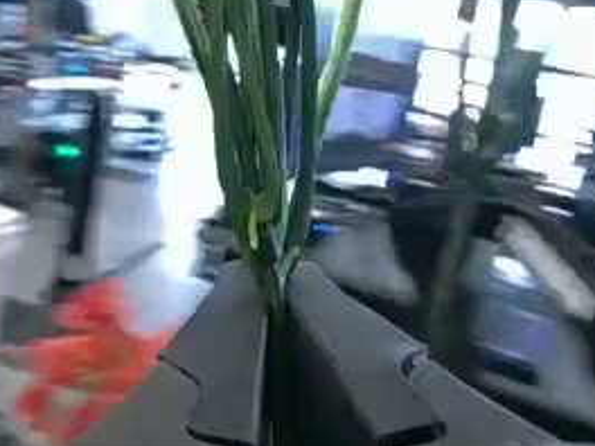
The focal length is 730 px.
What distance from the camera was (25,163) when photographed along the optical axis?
4.16 meters

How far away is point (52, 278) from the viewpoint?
339.3 centimetres

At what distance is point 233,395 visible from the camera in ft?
0.22

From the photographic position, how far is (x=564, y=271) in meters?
0.55

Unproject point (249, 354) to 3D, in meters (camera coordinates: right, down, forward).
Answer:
(-0.005, 0.014, 0.077)

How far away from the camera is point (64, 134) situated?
4.16 meters

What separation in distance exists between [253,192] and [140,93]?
14.497ft

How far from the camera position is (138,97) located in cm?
434.7

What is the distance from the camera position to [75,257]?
3.42 metres

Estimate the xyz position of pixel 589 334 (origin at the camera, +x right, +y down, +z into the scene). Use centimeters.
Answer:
(19.4, 7.5, 52.6)

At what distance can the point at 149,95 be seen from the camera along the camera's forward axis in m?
4.37

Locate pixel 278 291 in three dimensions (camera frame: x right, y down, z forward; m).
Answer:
(-0.003, 0.009, 0.097)

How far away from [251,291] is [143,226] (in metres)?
4.06

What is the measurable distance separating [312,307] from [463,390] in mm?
25

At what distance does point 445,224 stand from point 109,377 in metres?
0.35

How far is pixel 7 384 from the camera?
8.241 feet
